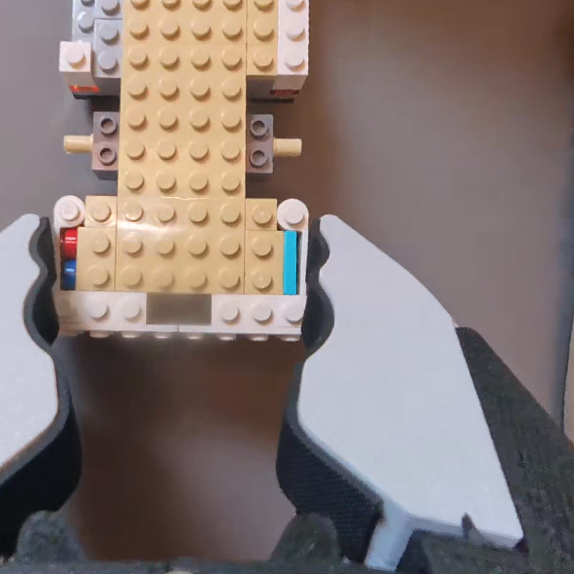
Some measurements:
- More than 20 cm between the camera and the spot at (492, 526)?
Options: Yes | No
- No
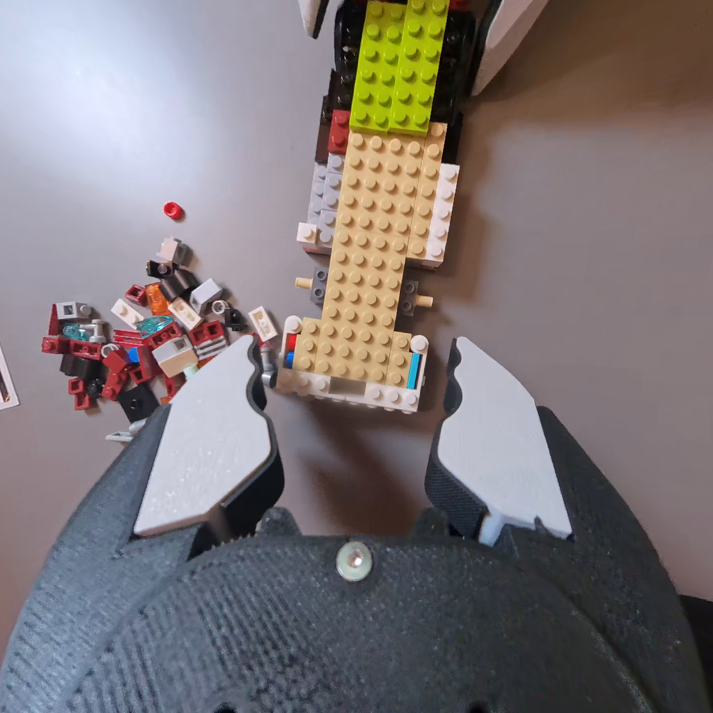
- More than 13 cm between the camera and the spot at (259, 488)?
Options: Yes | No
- No
